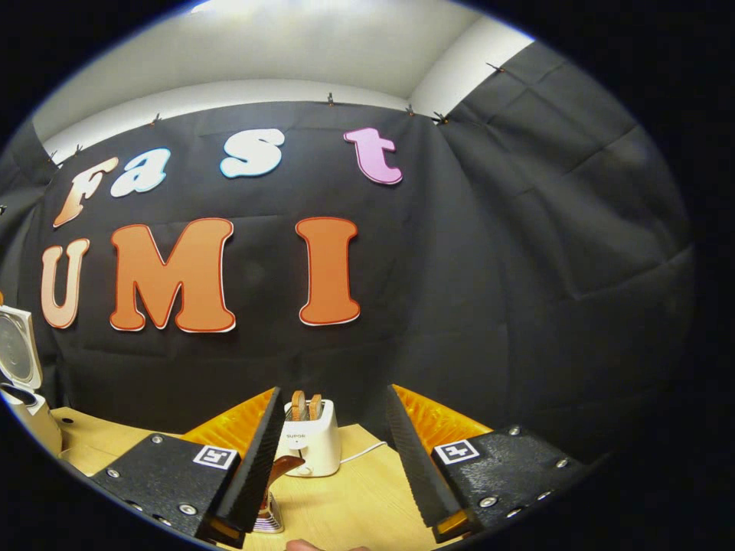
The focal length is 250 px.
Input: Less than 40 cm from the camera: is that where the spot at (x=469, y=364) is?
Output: No
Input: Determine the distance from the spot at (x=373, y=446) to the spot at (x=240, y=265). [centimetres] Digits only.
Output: 61.4
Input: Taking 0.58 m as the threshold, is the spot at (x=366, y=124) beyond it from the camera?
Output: Yes
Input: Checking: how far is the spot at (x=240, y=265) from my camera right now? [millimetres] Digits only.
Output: 535
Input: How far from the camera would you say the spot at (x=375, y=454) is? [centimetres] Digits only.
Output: 42.9
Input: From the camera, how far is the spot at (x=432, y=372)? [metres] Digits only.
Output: 0.595
